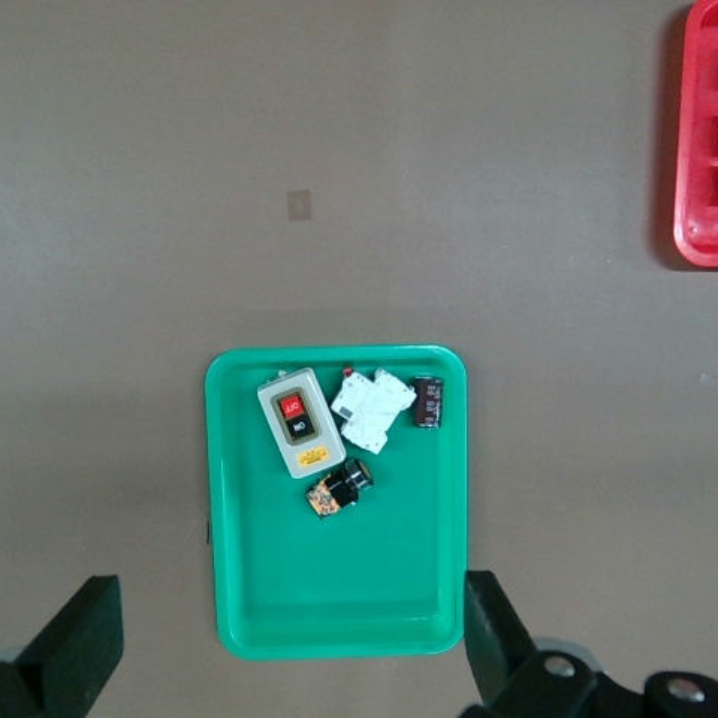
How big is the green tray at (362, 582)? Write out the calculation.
Physical size ≈ 33.0 cm
Edges: (334, 348), (343, 656)
Size in the image = √((343 - 334)² + (656 - 348)²) = 308 px
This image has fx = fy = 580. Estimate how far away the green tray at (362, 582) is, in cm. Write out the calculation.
Distance = focal length · physical size / size in the image = 580 · 33.0 / 308 = 62.1 cm
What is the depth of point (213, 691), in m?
0.650
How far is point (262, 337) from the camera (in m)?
0.604
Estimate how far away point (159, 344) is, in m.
0.604
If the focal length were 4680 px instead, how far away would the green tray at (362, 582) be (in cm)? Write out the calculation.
Distance = focal length · physical size / size in the image = 4680 · 33.0 / 308 = 501.4 cm
